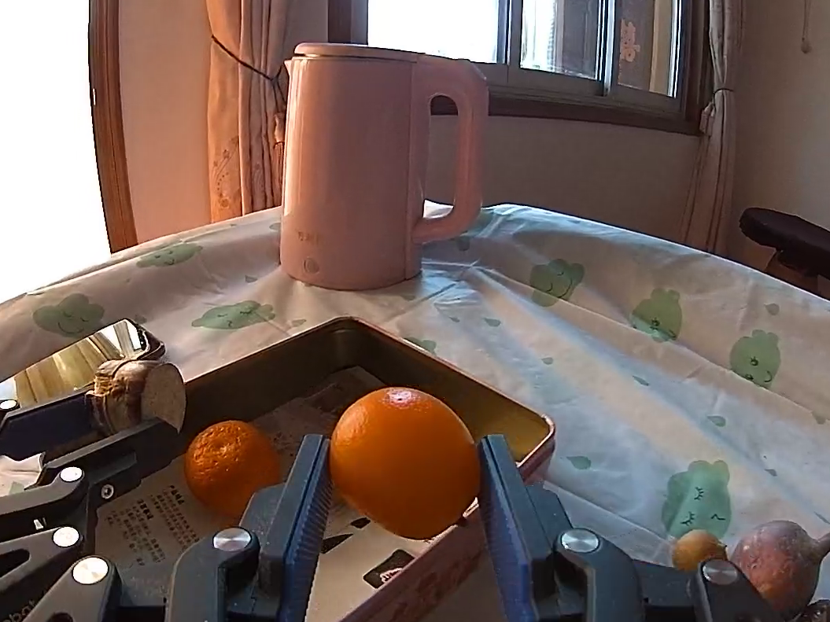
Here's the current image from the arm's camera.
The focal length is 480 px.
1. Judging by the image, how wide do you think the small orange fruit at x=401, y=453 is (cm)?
Approx. 3.6 cm.
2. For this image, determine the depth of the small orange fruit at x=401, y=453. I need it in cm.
Approx. 10.2 cm.
